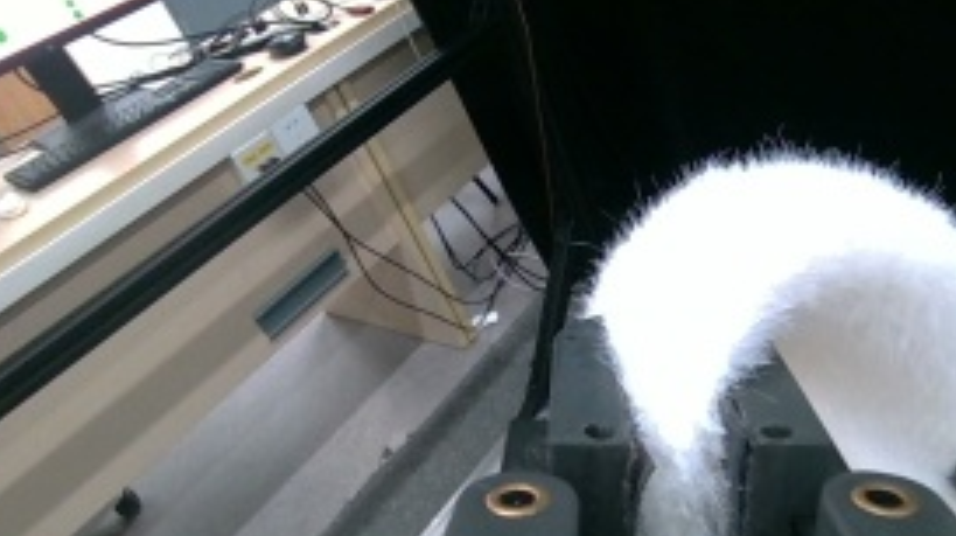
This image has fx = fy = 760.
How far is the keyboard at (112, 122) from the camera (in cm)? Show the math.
Physical size ≈ 42.2 cm
Edges: (12, 181), (221, 60)
Apparent size = √((221 − 12)² + (181 − 60)²) = 241 px
Depth = focal length × physical size / apparent size = 760 × 42.2 / 241 = 133.1 cm
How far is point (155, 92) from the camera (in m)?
1.407
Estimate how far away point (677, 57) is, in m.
1.375
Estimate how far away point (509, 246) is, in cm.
202.9
